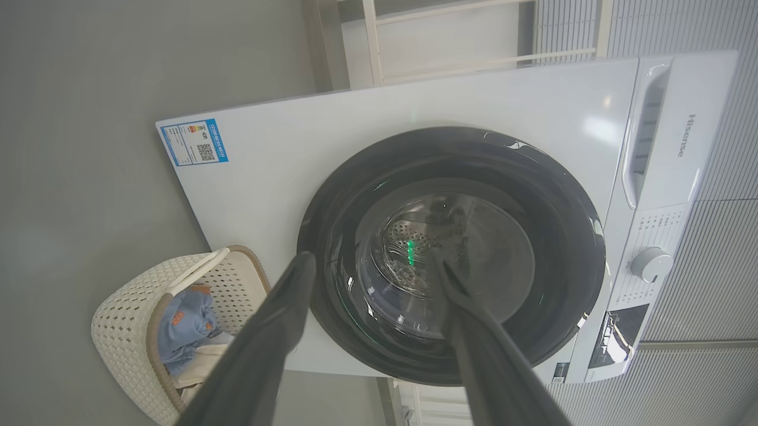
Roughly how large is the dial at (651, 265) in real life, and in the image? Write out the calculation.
Actual size ≈ 5.2 cm
Edge pixels: (642, 279), (662, 250)
Size in pixels = √((662 - 642)² + (279 - 250)²) = 35 px
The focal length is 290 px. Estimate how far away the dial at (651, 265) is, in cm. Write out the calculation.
Distance from the camera = focal length × actual size / size in pixels = 290 × 5.2 / 35 = 43.1 cm
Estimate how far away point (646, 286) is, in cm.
47.5
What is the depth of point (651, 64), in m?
0.335
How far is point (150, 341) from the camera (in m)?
0.335
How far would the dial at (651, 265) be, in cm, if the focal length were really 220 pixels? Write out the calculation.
Distance from the camera = focal length × actual size / size in pixels = 220 × 5.2 / 35 = 32.7 cm
